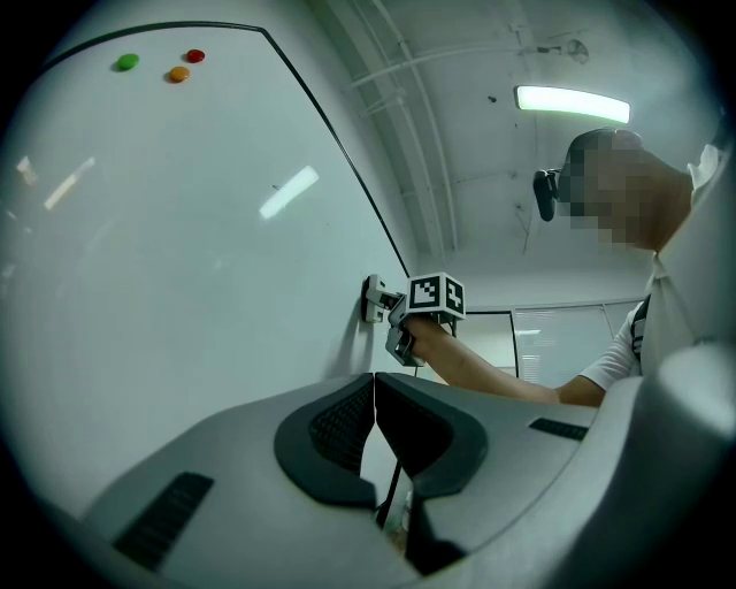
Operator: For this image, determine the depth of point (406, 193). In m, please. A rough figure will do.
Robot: 2.06 m
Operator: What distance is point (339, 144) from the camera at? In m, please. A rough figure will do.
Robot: 0.36 m
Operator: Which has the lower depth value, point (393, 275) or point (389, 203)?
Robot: point (393, 275)
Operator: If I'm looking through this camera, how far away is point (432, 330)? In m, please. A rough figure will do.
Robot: 0.26 m
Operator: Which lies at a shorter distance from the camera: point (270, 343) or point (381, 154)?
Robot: point (270, 343)
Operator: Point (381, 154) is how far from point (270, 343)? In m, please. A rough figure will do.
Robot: 2.05 m
